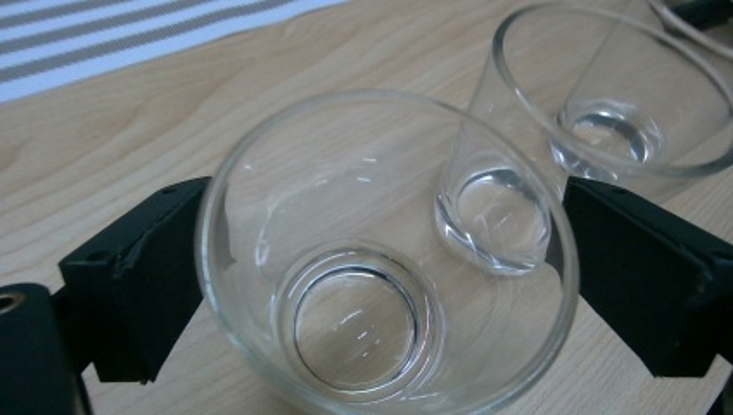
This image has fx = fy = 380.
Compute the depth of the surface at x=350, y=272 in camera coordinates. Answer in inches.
~6.4 inches
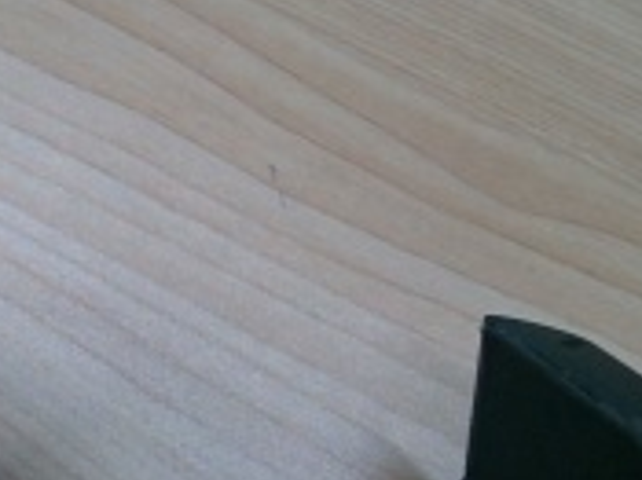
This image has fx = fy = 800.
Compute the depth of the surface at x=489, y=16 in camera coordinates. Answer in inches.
~7.5 inches
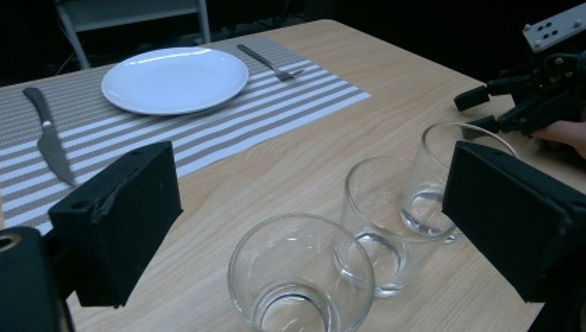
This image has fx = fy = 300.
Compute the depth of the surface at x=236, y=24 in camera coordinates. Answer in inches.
~93.2 inches
